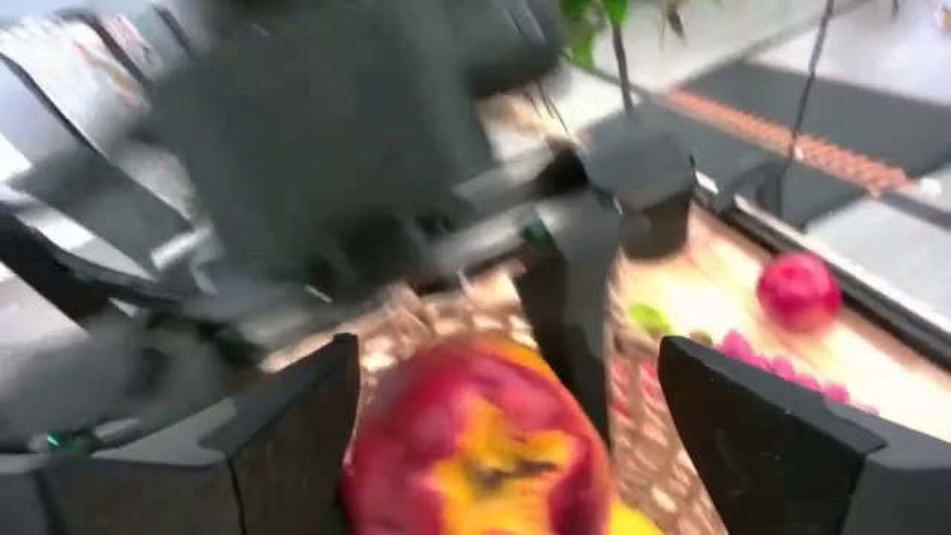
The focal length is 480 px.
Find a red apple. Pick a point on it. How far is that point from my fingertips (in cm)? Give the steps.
Where the fingertips would meet: pixel (517, 352), depth: about 10.9 cm
Red apple: pixel (798, 290), depth: about 41.1 cm
Forward = object depth - fingertip depth = 41.1 - 10.9 = 30.2 cm
Right of the fingertips: about 27.3 cm
Down from the fingertips: about -0.2 cm
Total distance = sqrt(forward^2 + right^2 + down^2) = sqrt(30.2^2 + 27.3^2 + (-0.2)^2) = 40.7 cm
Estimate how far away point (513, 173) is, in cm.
15.2
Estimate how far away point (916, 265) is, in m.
1.390
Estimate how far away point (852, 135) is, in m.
1.929
